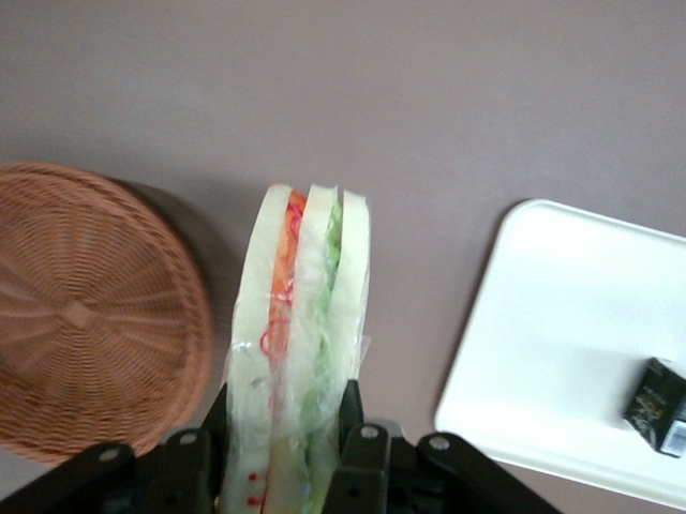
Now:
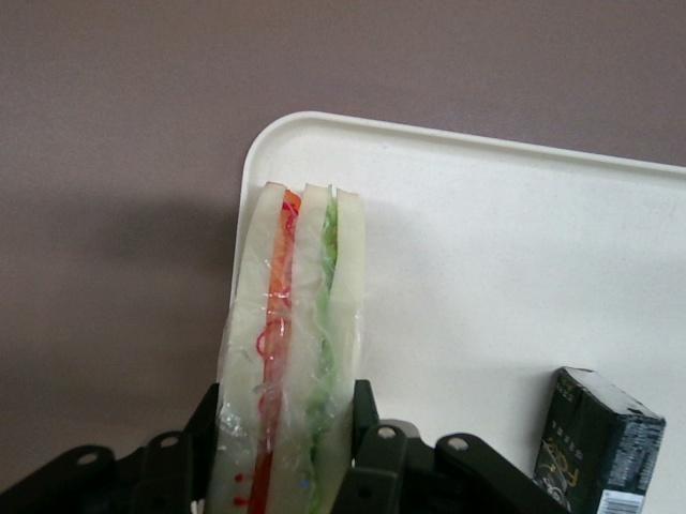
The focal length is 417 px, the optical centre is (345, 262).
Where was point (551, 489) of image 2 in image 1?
[639, 422]
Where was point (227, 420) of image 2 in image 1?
moved
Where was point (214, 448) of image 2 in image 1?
on the gripper
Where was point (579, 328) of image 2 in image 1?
[668, 335]
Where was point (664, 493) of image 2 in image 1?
out of view
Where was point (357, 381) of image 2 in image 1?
on the gripper
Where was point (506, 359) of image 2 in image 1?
[621, 347]
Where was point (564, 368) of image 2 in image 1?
[655, 358]
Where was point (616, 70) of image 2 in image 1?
out of view
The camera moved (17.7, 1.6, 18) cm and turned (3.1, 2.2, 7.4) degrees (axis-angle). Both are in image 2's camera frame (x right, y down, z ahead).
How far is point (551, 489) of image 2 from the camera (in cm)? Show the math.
Same point in image 1: (639, 422)
Lens distortion: small
With the camera's turn undone = (639, 422) rotated by (-3.1, -2.2, -7.4) degrees = (640, 405)
Parallax in x = 640 - 551 = 89 px
Pixels from centre = 640 - 345 = 295 px
Depth = (focal length * move right - pixels from centre * move ahead) / parallax = (417 * 17.7 - 295 * 18) / 89 = (7380.9 - 5310) / 89 = 2070.9 / 89 = 23.3 cm
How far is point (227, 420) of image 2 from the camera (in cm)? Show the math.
Same point in image 1: it moved, so can't triangulate
Estimated depth: about 13.4 cm
